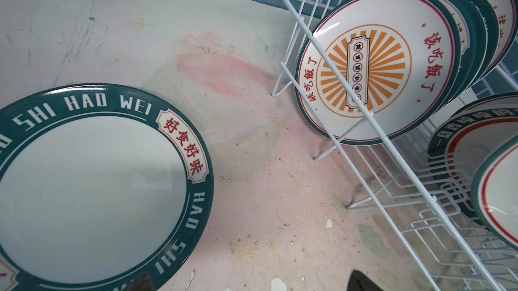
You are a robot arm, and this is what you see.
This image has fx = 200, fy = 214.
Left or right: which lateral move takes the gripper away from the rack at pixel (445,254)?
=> Left
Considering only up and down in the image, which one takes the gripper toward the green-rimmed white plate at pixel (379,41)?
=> Up
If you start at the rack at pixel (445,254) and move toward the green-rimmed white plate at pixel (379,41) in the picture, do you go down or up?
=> Up
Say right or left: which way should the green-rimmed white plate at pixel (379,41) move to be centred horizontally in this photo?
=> Left
